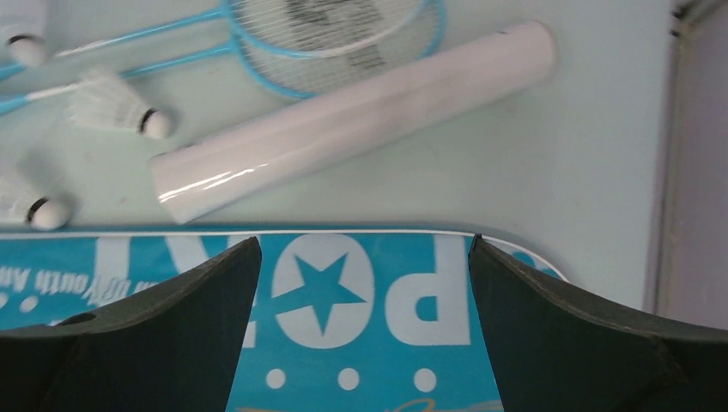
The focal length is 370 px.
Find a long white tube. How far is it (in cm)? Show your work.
Pixel: (349, 120)
Edge pixels: (157, 195), (552, 39)
Span in pixels = sqrt((552 - 157)^2 + (195 - 39)^2) = 425 px
True span: about 39.2 cm
Distance from the camera = focal length * true span / span in pixels = 370 * 39.2 / 425 = 34.1 cm
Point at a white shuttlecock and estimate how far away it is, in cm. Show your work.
Pixel: (28, 209)
Edge pixels: (12, 223), (36, 189)
Span in pixels = sqrt((36 - 12)^2 + (223 - 189)^2) = 42 px
True span: about 3.7 cm
Distance from the camera = focal length * true span / span in pixels = 370 * 3.7 / 42 = 32.6 cm
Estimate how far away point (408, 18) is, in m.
0.411
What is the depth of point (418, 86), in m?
0.349
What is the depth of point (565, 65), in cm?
43.0
